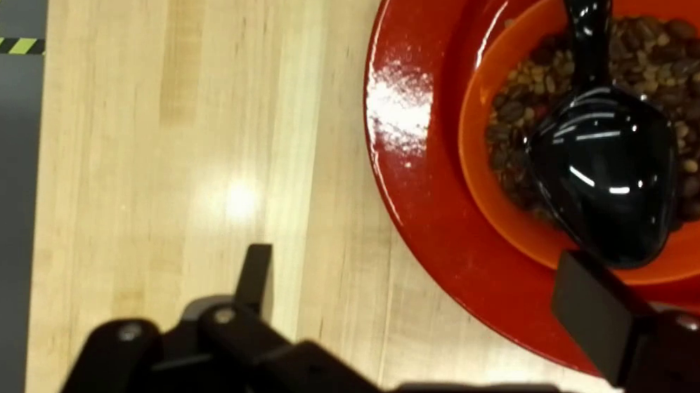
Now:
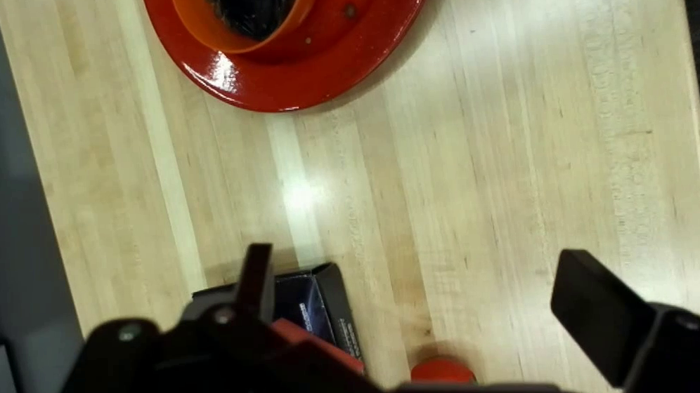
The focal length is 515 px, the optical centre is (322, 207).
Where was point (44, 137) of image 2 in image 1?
[72, 172]
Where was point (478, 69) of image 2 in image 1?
out of view
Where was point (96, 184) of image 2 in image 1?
[139, 279]
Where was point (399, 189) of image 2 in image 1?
out of view
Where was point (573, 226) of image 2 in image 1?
out of view
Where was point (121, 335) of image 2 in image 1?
on the gripper
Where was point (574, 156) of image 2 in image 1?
out of view
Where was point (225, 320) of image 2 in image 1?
on the gripper
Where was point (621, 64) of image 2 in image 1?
out of view
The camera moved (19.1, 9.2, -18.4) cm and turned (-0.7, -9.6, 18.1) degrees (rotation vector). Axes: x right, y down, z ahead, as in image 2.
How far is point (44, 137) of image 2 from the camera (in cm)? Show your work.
Same point in image 1: (72, 172)
Lens distortion: small
Corrected for the turn = (72, 172) rotated by (0.7, 9.6, -18.1) degrees = (171, 230)
Parallax in x = 171 − 44 = 127 px
Pixels from centre = 171 − 322 = -151 px
Depth = (focal length × move right − pixels from centre × move ahead) ÷ parallax = (515 × 19.1 − (-151) × (-18.4)) ÷ 127 = (9836.5 − 2778.4) ÷ 127 = 7058.1 ÷ 127 = 55.6 cm
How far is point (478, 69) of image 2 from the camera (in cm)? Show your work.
Same point in image 1: out of view, so can't triangulate
Estimated depth ≈ 34.3 cm
